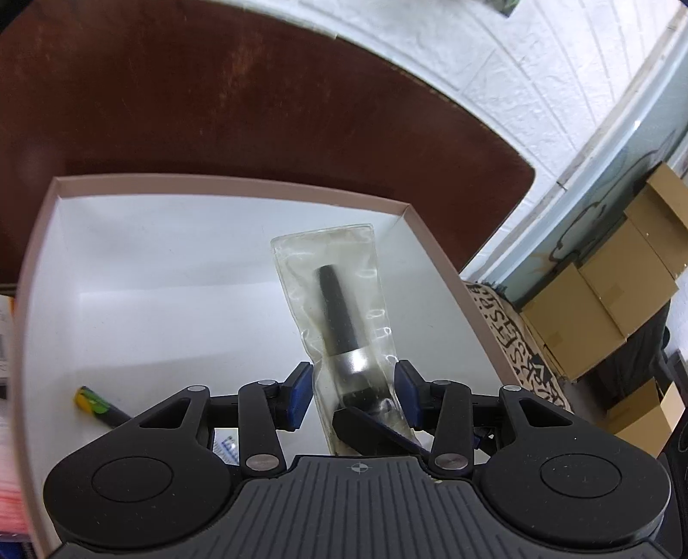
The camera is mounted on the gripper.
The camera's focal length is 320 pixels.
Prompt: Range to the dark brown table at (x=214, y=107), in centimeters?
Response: About 16cm

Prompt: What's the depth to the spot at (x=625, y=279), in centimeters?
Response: About 81cm

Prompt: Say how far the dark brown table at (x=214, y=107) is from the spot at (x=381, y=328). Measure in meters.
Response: About 0.17m

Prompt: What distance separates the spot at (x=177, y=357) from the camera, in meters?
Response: About 0.22m

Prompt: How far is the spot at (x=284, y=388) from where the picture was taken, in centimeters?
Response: About 10cm

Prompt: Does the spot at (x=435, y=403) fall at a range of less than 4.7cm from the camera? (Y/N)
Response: N

